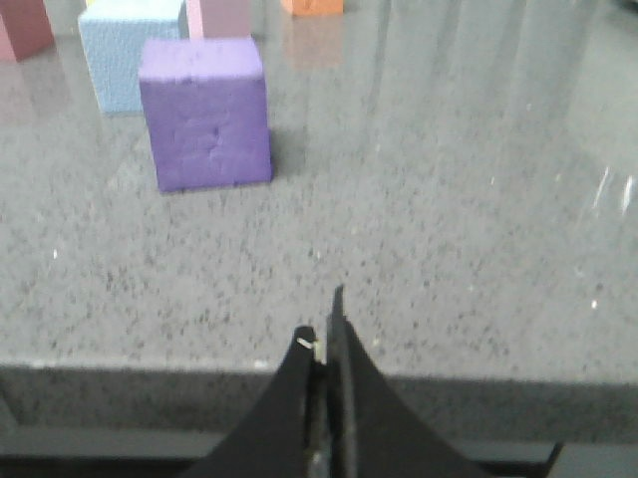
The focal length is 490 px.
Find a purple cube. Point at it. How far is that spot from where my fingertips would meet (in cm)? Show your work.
Where the fingertips would meet: at (328, 362), depth ≈ 11.7 cm
Purple cube: at (202, 87), depth ≈ 23.1 cm
Ahead = object depth − fingertip depth = 23.1 − 11.7 = 11.4 cm
Right of the fingertips ≈ -5.6 cm
Down from the fingertips ≈ -9.8 cm
Total distance = √(ahead² + right² + down²) = √(11.4² + (-5.6)² + (-9.8)²) = 16.0 cm
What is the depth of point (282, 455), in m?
0.066
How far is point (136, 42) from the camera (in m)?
0.314
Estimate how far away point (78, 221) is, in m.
0.238
